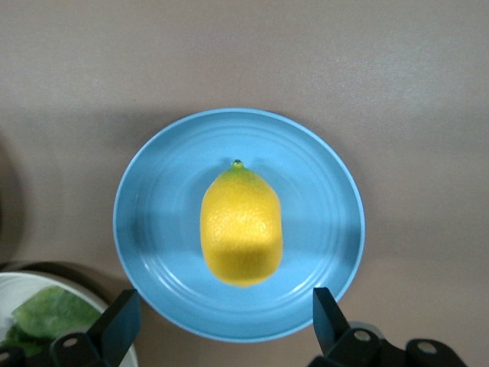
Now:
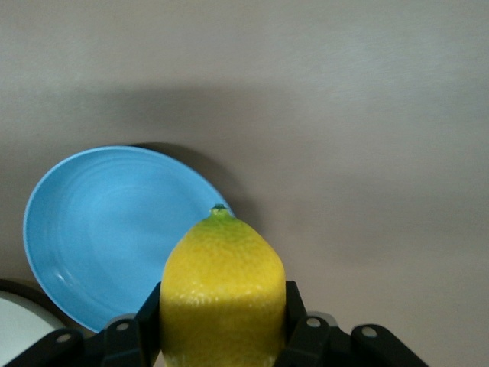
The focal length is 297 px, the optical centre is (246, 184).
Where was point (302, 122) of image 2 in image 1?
[434, 92]
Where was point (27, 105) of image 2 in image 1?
[128, 68]
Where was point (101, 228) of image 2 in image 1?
[194, 208]
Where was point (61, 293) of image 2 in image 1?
[144, 282]
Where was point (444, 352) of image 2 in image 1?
out of view
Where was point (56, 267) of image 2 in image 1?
[140, 251]
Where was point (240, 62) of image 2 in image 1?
[372, 24]
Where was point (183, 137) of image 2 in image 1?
[300, 106]
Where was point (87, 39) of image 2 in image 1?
out of view
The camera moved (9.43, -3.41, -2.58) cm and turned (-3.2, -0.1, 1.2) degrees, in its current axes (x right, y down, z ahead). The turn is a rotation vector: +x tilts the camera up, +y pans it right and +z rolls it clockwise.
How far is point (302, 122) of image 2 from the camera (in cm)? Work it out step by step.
In image 1: (434, 92)
Lens distortion: small
Corrected for the turn = (434, 92) rotated by (3.2, 0.1, -1.2) degrees = (436, 69)
Disparity in x = 436 − 302 = 134 px
Pixels from centre = 436 − 246 = 190 px
Depth = (focal length × move right − pixels from centre × move ahead) ÷ disparity = (297 × 9.43 − 190 × (-2.58)) ÷ 134 = (2800.71 − (-490.2)) ÷ 134 = 3290.91 ÷ 134 = 24.6 cm
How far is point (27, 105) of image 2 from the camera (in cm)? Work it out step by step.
In image 1: (128, 68)
Lens distortion: small
Corrected for the turn = (128, 68) rotated by (3.2, 0.1, -1.2) degrees = (123, 51)
Disparity in x = 123 − 27 = 96 px
Pixels from centre = 123 − 246 = -123 px
Depth = (focal length × move right − pixels from centre × move ahead) ÷ disparity = (297 × 9.43 − (-123) × (-2.58)) ÷ 96 = (2800.71 − 317.34) ÷ 96 = 2483.37 ÷ 96 = 25.9 cm
